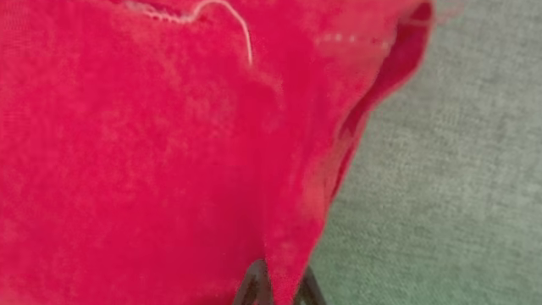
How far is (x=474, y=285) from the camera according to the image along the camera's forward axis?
3.93 inches

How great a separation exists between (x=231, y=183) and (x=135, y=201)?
26 mm

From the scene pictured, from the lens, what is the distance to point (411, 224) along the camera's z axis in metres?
0.10

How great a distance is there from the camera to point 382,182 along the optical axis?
0.348 ft

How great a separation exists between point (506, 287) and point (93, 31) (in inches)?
4.93

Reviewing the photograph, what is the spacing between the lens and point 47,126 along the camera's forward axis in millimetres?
112

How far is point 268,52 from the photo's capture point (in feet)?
0.36

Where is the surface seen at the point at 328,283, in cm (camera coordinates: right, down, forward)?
(1.4, 3.3, 10.2)

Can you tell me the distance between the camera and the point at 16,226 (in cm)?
10.9

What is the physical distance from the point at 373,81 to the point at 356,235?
0.04 metres

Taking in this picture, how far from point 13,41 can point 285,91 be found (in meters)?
0.07

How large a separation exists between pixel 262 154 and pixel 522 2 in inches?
3.20

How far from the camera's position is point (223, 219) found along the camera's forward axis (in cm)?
10.4

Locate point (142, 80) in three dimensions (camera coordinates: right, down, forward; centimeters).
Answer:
(-3.3, -1.9, 11.2)

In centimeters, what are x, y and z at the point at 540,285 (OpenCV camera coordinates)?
(6.7, 3.3, 9.9)

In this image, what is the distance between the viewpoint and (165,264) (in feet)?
0.34

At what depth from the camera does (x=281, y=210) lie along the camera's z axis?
99mm

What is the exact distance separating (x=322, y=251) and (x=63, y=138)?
74 millimetres
